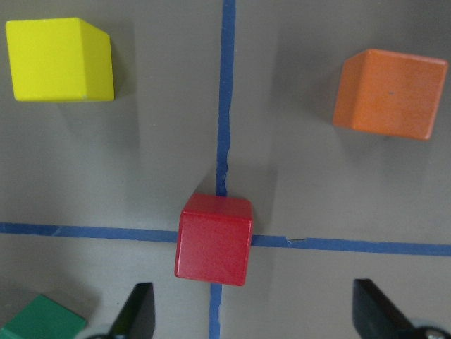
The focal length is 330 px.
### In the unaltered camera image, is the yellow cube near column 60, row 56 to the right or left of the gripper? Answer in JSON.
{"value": "left"}

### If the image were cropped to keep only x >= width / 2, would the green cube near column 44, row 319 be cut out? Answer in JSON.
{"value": "yes"}

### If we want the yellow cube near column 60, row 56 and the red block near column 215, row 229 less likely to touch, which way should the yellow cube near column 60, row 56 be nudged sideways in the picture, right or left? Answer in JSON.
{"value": "left"}

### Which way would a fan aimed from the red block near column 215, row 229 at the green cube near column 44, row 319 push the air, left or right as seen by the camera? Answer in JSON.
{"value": "left"}

